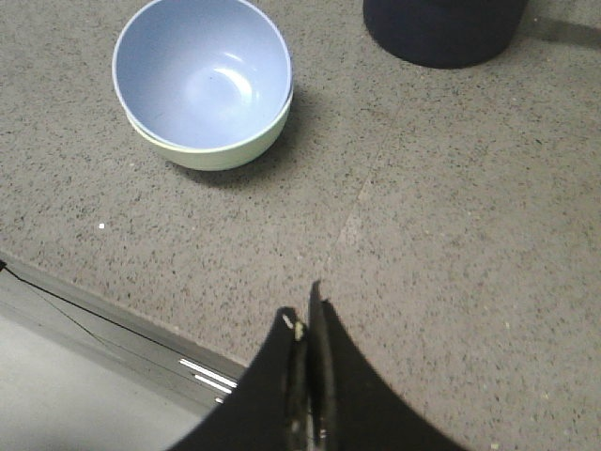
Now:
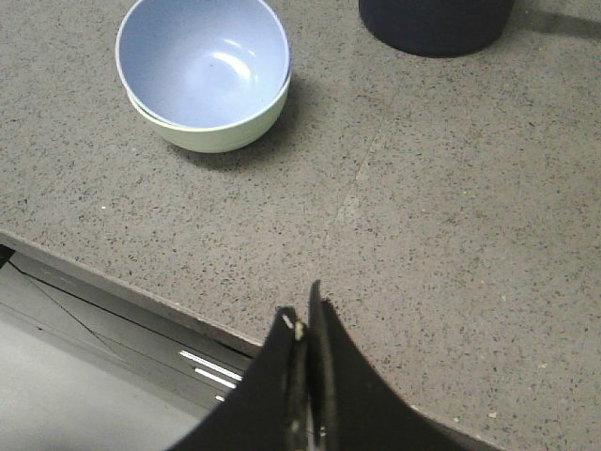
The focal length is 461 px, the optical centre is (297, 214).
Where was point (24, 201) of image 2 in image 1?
[21, 219]
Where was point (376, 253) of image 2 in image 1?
[378, 276]
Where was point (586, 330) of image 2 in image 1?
[590, 359]
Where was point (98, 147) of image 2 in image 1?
[95, 161]
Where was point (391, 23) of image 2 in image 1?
[395, 33]
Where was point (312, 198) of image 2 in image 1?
[313, 218]
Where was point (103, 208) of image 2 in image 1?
[101, 226]
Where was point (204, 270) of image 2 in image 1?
[203, 292]
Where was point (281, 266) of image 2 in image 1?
[281, 289]
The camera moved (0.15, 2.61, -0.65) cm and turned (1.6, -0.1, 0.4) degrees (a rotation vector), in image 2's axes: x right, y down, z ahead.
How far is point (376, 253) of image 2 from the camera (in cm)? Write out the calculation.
Same point in image 1: (378, 276)
Lens distortion: small
With the camera's turn undone = (378, 276) rotated by (-1.6, 0.1, -0.4) degrees = (380, 289)
Parallax in y = 289 - 253 = 36 px
Pixels from centre = 289 - 214 = 75 px
Depth = (focal length * move down - pixels from centre * move ahead) / parallax = (461 * 2.61 - 75 * (-0.65)) / 36 = (1203.21 - (-48.75)) / 36 = 1251.96 / 36 = 34.8 cm
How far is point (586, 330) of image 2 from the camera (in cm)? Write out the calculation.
Same point in image 1: (590, 359)
Lens distortion: small
With the camera's turn undone = (590, 359) rotated by (-1.6, 0.1, -0.4) degrees = (595, 371)
Parallax in y = 371 - 330 = 41 px
Pixels from centre = 371 - 214 = 157 px
Depth = (focal length * move down - pixels from centre * move ahead) / parallax = (461 * 2.61 - 157 * (-0.65)) / 41 = (1203.21 - (-102.05)) / 41 = 1305.26 / 41 = 31.8 cm
